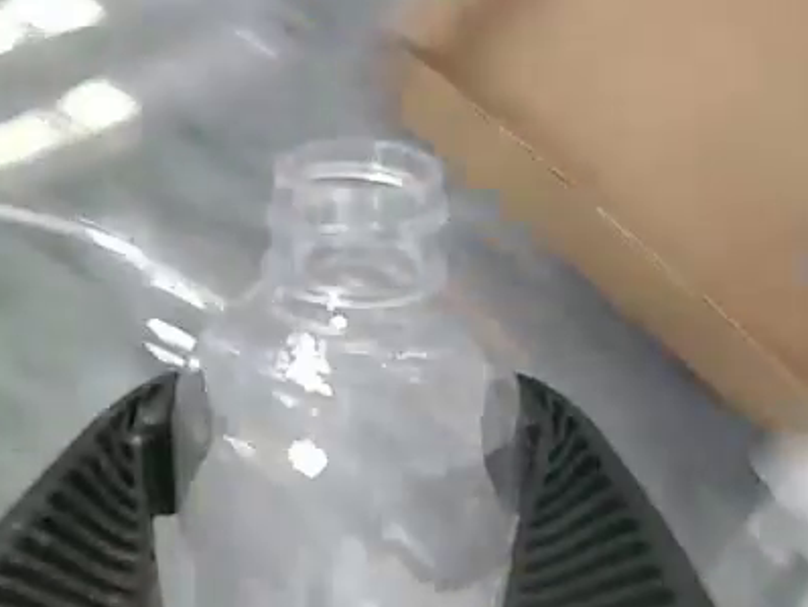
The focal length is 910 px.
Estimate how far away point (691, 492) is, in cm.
26.1
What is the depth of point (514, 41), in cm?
30.9
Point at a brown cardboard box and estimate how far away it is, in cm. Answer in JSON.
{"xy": [719, 39], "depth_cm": 32.5}
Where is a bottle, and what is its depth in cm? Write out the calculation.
Pixel: (344, 461)
Edges: (181, 440), (512, 440)
Size in pixels = 512 − 181 = 331 px
Real size ≈ 4.4 cm
Distance = focal length × real size / size in pixels = 910 × 4.4 / 331 = 12.1 cm
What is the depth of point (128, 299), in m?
0.24
